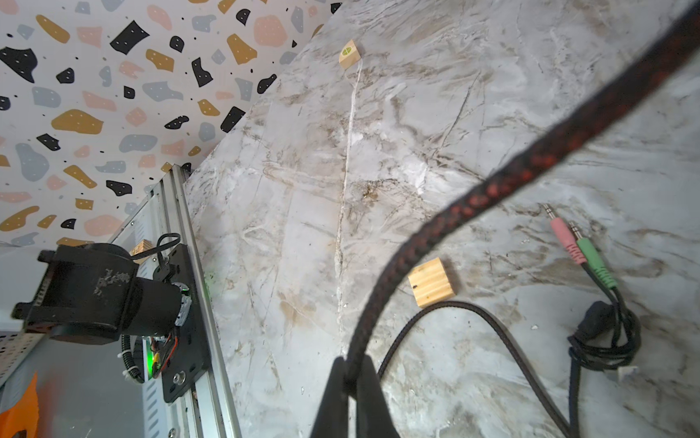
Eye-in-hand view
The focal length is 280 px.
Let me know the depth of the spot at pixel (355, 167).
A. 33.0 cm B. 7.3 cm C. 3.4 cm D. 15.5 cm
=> A.
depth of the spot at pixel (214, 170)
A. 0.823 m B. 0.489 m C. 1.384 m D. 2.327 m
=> B.
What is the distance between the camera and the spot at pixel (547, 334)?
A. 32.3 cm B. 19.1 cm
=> B.
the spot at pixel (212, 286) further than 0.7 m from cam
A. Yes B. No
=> B.
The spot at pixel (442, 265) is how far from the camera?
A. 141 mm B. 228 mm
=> B.
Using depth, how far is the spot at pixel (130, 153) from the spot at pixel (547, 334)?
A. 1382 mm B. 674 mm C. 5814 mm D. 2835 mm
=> B.
